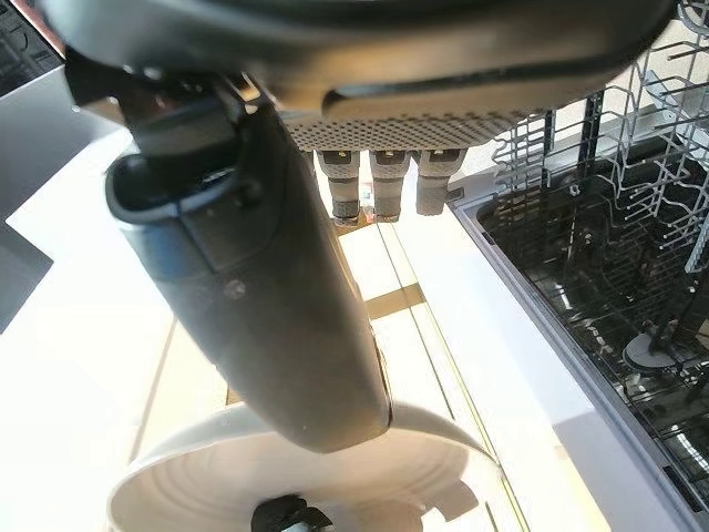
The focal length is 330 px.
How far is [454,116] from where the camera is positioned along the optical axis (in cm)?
6.3

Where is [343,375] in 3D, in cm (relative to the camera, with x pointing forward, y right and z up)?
(8.0, -0.3, -2.4)

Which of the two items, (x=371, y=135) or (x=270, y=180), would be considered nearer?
(x=270, y=180)

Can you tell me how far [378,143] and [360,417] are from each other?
7.4 cm

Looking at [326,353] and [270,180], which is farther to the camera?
[326,353]

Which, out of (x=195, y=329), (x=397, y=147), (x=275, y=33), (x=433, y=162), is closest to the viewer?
(x=275, y=33)

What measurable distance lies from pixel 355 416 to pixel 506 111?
7.9 centimetres

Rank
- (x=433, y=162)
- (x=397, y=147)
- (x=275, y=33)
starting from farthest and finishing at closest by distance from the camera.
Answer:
(x=433, y=162), (x=397, y=147), (x=275, y=33)

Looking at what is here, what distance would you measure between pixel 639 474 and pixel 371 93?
1.204 feet

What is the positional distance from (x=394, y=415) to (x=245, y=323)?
124mm

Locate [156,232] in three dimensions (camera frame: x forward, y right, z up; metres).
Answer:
(0.051, -0.030, 0.007)

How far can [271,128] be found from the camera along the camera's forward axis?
5.4 cm

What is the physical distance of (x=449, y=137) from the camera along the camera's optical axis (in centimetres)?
7.8

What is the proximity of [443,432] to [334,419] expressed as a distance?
0.390 feet

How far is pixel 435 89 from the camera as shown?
0.169 ft

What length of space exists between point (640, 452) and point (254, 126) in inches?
15.08

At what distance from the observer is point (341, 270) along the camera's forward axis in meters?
0.07

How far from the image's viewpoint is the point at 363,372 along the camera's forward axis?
0.09 m

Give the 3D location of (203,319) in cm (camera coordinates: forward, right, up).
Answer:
(6.2, -2.8, -0.8)

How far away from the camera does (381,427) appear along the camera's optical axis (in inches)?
4.04

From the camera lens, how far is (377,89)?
0.05 meters

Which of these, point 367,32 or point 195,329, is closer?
point 367,32

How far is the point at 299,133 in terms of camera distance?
0.08 m
